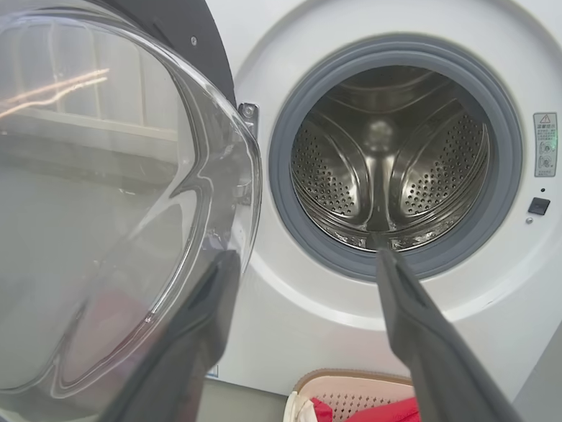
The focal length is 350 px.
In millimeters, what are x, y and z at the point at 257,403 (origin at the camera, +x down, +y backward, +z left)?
(346, -641, 41)

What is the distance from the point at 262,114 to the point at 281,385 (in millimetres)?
466

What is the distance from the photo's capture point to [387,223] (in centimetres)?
50.9

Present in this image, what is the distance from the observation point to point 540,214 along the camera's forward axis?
1.410ft

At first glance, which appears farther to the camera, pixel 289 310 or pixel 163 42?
pixel 289 310

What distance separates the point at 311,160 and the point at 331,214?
87 mm

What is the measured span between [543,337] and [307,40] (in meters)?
0.522

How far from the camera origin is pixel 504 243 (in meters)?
0.457

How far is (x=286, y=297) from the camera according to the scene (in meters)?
0.548

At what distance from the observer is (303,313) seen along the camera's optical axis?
55.2 centimetres

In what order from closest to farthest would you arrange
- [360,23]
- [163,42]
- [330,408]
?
[163,42] → [360,23] → [330,408]

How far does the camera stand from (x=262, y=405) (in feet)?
2.101

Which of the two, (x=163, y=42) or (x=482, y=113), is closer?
(x=163, y=42)

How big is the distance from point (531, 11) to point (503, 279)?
1.117 ft

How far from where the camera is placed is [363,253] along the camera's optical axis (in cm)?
52.6

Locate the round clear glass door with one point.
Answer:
(26,189)

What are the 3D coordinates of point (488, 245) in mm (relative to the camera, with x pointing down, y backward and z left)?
(49, -464, -287)

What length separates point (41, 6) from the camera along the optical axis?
7.46 inches
